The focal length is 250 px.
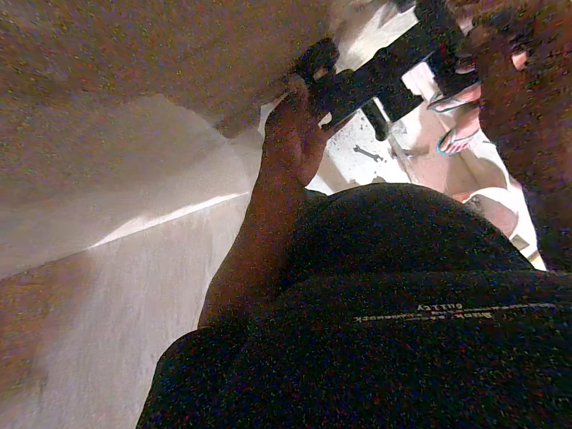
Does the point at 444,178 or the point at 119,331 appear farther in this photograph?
the point at 444,178

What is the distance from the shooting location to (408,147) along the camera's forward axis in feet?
4.30

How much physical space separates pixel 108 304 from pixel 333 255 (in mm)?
324

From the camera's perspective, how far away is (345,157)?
52.41 inches

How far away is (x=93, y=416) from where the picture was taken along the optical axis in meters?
0.29

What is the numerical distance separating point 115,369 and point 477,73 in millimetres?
614

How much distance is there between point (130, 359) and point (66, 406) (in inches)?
3.44

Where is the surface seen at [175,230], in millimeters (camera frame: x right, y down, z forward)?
(-271, 38, 612)

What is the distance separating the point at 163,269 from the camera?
18.84 inches

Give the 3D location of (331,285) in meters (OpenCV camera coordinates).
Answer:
(0.066, 0.104, 0.366)

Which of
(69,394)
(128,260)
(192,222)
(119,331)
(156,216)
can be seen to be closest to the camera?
(69,394)

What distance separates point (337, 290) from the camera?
1.199ft

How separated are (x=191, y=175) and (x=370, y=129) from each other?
1.00 m

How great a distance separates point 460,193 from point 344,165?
597 millimetres

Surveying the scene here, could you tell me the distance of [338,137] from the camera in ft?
4.27

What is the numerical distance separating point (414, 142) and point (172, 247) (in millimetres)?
1272

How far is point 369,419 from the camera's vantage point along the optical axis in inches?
11.79

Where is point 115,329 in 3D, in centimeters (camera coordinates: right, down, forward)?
(-23.4, 15.9, 34.4)

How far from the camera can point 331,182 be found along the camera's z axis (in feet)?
4.48

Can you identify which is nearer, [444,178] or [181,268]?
[181,268]

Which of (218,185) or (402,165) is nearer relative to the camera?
(218,185)

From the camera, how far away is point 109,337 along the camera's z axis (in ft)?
1.09

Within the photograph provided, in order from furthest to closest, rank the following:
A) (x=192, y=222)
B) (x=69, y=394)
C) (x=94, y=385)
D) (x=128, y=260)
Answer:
(x=192, y=222) > (x=128, y=260) > (x=94, y=385) > (x=69, y=394)
